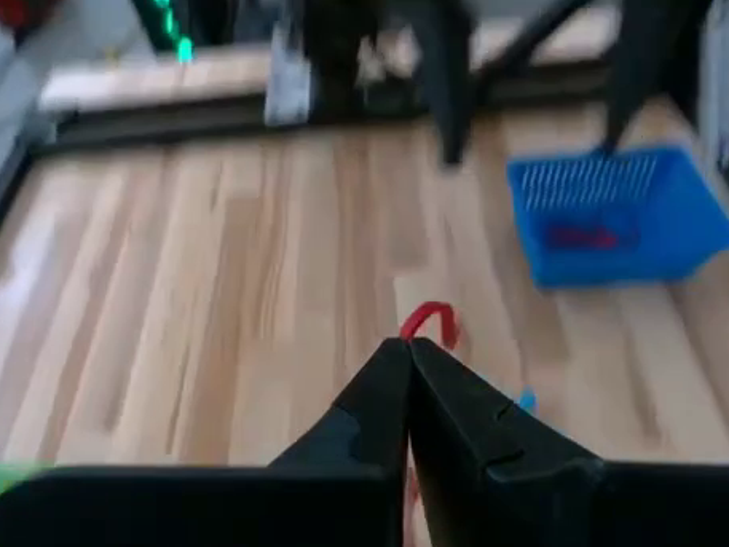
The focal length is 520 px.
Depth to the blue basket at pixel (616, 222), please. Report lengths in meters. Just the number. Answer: 0.474
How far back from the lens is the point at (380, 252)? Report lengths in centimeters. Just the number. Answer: 48.1
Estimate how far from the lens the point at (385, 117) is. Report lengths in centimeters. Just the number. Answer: 58.3
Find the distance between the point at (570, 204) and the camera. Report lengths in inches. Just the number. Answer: 19.1
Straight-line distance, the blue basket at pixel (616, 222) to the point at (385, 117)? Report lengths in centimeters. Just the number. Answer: 26.9
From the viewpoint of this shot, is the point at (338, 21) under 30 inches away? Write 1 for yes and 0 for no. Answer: 1
